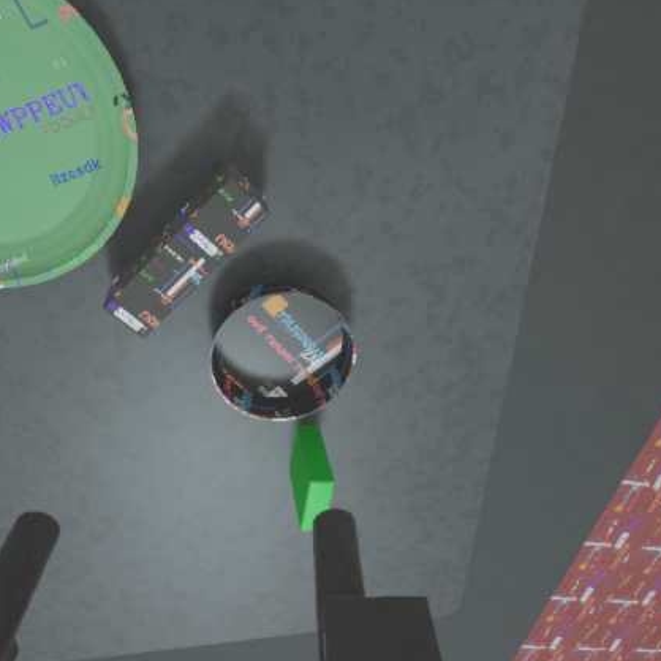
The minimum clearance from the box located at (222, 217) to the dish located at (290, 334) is 1 in.
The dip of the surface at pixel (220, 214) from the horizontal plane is 0 deg.
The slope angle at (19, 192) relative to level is 0 deg.
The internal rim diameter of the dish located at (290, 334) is 3 in.
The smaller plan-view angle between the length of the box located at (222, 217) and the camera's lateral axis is 42 deg.
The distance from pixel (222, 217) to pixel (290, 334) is 4 in.
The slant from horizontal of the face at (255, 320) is 0 deg.
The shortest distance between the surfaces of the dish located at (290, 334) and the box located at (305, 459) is 1 in.
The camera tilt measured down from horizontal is 60 deg.
